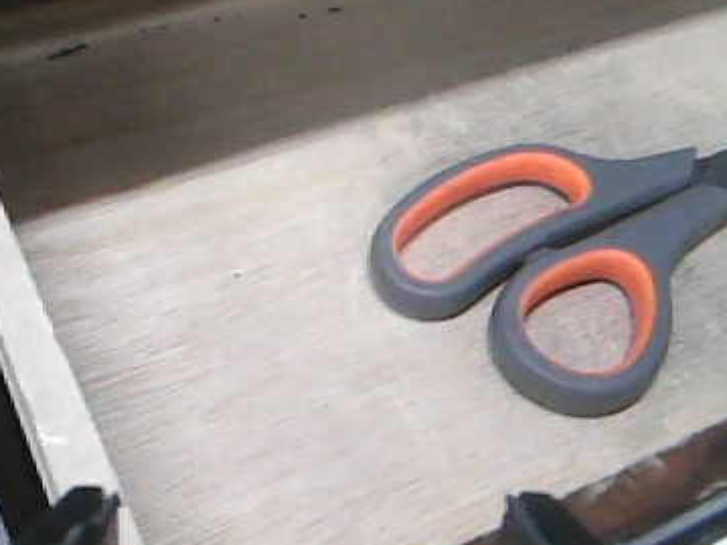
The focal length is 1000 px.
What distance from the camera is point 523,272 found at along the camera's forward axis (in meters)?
0.259

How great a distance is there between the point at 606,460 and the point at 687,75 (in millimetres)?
150

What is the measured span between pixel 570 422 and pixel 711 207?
81 mm

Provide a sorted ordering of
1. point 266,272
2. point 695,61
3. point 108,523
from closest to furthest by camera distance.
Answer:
point 108,523
point 266,272
point 695,61

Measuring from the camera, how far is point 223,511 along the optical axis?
213 millimetres

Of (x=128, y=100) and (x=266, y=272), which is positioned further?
(x=128, y=100)

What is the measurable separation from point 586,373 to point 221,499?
0.091m

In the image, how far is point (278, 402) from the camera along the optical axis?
0.232m

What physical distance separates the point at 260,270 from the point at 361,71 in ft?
0.283

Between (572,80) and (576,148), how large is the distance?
0.104 feet

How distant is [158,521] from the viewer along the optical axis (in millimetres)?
210

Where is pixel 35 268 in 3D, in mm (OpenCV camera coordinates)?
(-83, -1, 248)

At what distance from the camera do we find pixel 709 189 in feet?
0.930

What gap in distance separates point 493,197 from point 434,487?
94mm

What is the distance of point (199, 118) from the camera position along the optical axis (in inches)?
11.41

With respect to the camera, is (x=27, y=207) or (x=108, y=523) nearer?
(x=108, y=523)

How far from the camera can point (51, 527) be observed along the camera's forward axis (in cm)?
9.6

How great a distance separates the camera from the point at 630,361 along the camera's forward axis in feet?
0.795

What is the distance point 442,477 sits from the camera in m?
0.225

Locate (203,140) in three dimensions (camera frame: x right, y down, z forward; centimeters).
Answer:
(-4.6, -3.8, 28.4)

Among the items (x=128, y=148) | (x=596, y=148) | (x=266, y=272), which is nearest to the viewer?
(x=266, y=272)

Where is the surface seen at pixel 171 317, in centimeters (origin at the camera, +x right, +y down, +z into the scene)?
(-4.8, 1.1, 24.4)

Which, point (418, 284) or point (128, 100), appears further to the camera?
point (128, 100)
